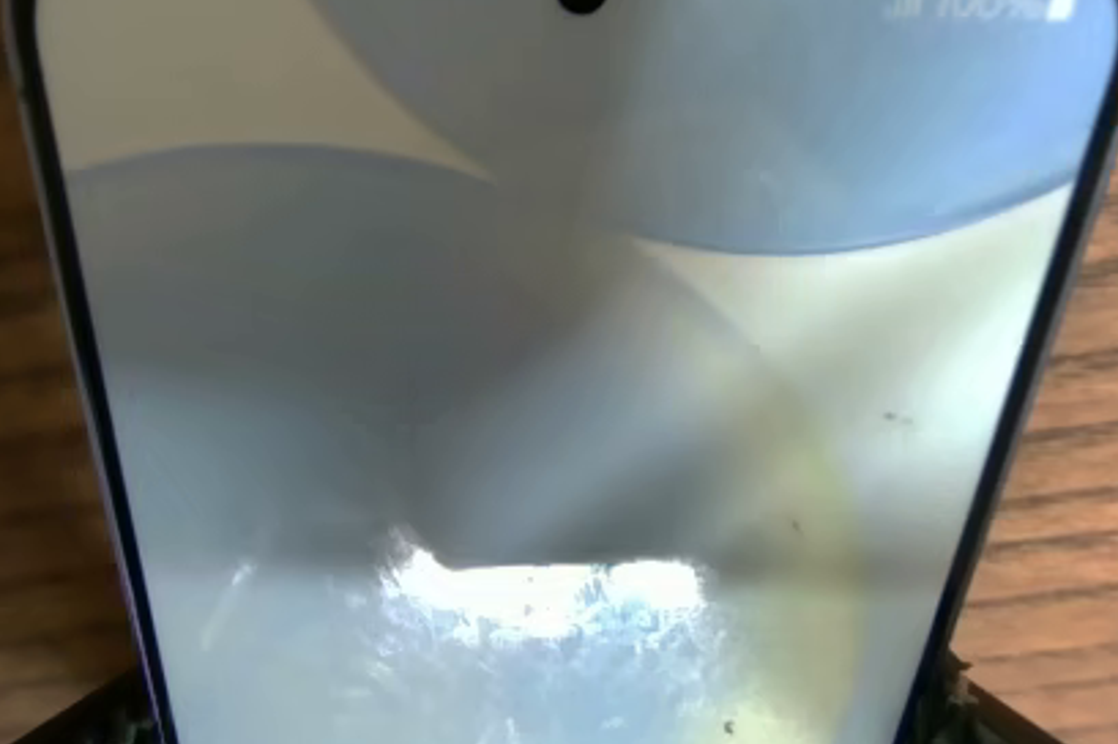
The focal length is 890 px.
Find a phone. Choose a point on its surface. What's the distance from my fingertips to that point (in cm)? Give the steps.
Where the fingertips would meet: at (491, 715), depth ≈ 9.5 cm
Phone: at (572, 203), depth ≈ 6.1 cm
Forward = object depth - fingertip depth = 6.1 - 9.5 = -3.4 cm
Right of the fingertips ≈ 0.6 cm
Down from the fingertips ≈ -4.7 cm
Straight-line distance = sqrt(forward^2 + right^2 + down^2) = sqrt((-3.4)^2 + 0.6^2 + (-4.7)^2) = 5.8 cm
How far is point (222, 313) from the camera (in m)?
0.06
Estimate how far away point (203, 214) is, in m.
0.06
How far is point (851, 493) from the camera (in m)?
0.07
